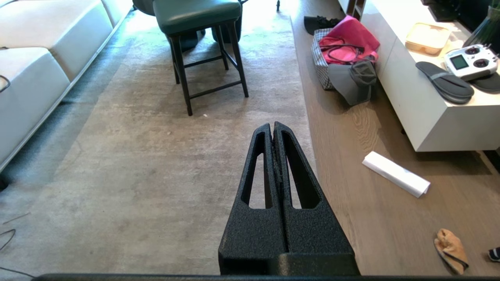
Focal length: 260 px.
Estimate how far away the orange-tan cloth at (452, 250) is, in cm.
97.8
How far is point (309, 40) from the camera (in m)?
2.119
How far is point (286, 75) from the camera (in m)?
1.825
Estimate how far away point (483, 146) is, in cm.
118.0
